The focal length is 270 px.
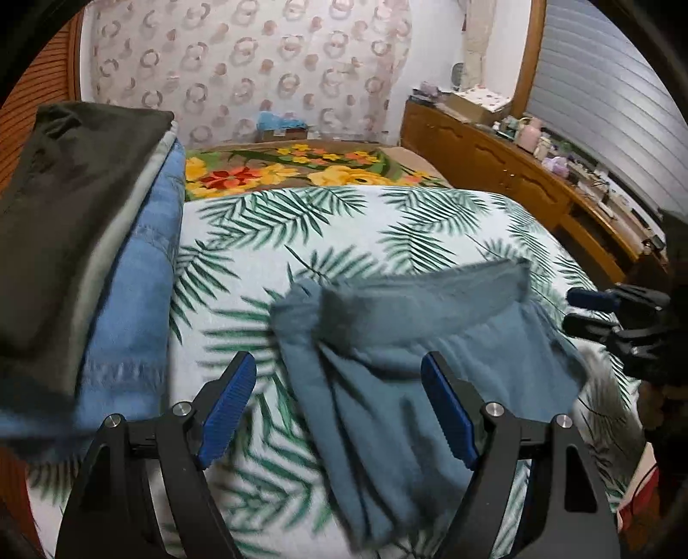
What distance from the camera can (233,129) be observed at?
1491 millimetres

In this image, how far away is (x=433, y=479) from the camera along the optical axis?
96mm

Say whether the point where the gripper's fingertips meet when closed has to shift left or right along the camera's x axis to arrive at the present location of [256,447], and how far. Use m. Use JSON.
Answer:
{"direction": "left", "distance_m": 0.040}

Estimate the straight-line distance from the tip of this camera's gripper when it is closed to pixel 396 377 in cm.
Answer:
3.3

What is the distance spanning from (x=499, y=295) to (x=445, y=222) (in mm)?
132

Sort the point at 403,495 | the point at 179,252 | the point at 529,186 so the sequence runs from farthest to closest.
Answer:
the point at 529,186
the point at 179,252
the point at 403,495

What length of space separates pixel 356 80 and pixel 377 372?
2.027 meters

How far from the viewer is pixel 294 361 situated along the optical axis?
136 mm

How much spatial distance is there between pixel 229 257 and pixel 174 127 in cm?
13.5

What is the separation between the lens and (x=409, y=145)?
182.7 centimetres

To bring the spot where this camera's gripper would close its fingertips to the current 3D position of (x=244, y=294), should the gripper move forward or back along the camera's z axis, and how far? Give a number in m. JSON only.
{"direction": "forward", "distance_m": 0.046}

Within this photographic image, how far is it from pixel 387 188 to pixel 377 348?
225mm

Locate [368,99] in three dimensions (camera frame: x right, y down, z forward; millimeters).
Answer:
(232, -1399, 1591)

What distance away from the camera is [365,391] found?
4.85 inches

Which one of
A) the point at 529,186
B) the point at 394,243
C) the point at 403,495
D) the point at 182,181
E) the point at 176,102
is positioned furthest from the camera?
the point at 176,102

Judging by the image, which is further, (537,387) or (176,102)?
(176,102)

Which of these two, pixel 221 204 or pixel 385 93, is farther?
pixel 385 93

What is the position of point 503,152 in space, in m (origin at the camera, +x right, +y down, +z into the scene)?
(0.919, -0.758, 1.118)

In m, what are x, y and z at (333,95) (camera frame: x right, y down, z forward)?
(-0.026, -1.365, 1.516)

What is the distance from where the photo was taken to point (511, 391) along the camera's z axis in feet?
0.434

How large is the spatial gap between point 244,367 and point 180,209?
12.5 centimetres

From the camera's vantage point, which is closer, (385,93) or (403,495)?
(403,495)

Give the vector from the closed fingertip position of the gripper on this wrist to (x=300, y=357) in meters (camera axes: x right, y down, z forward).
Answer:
(-0.019, 0.002, 0.007)

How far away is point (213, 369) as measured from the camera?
138mm

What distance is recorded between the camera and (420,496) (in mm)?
91

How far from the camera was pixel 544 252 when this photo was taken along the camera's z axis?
0.931 ft

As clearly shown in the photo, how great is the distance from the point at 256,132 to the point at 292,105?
315 millimetres
